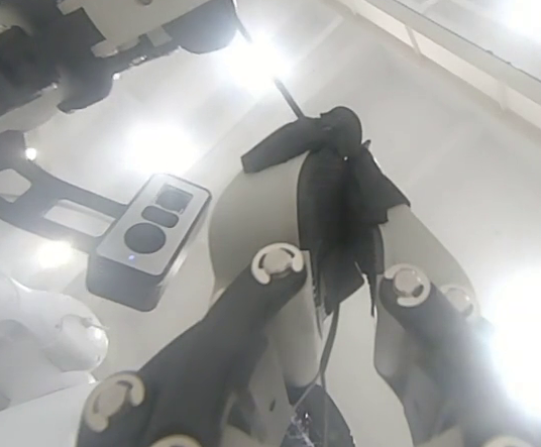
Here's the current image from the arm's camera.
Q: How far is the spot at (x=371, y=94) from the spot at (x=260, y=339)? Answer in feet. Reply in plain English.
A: It's about 15.6 feet.
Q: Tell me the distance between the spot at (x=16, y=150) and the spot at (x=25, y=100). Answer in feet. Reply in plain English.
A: Just about 0.2 feet.
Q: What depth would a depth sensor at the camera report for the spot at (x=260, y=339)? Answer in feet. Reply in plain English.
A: 0.3 feet.
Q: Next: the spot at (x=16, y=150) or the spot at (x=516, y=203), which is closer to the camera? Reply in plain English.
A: The closer one is the spot at (x=16, y=150).
